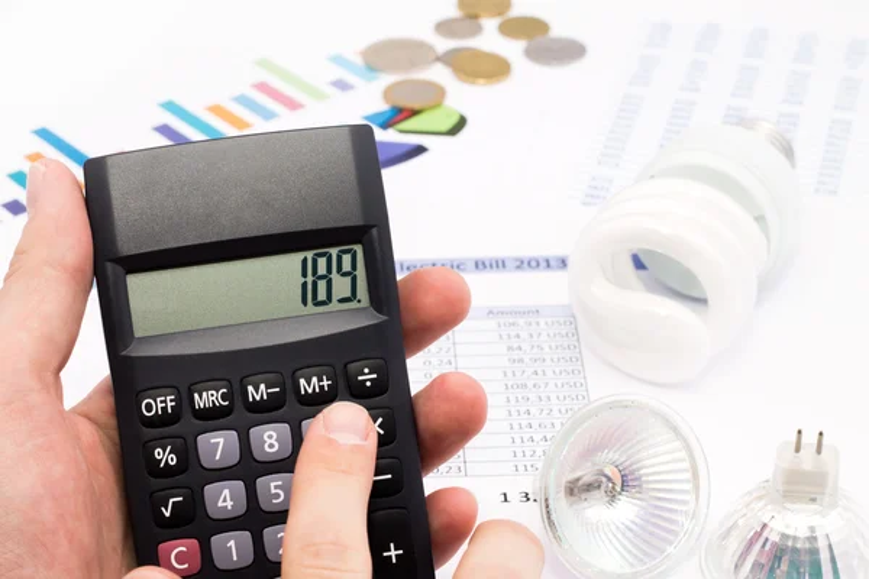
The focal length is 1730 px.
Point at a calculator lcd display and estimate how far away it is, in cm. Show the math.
Position in the image: (248, 291)
Edge pixels: (132, 306), (367, 277)
Size in pixels = √((367 − 132)² + (306 − 277)²) = 237 px
Actual size ≈ 5.7 cm
Depth = focal length × actual size / size in pixels = 1730 × 5.7 / 237 = 41.6 cm
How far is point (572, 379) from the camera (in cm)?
47.9
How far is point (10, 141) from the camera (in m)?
0.556
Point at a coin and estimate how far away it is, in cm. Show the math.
Position in the image: (399, 55)
Edge pixels: (362, 57), (436, 54)
Size in pixels = √((436 − 362)² + (57 − 54)²) = 74 px
Actual size ≈ 2.5 cm
Depth = focal length × actual size / size in pixels = 1730 × 2.5 / 74 = 58.4 cm
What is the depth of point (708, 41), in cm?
61.4
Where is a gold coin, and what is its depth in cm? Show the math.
Position in the image: (414, 94)
Edge pixels: (384, 94), (445, 94)
Size in pixels = 445 − 384 = 61 px
Actual size ≈ 2.0 cm
Depth = focal length × actual size / size in pixels = 1730 × 2.0 / 61 = 56.7 cm
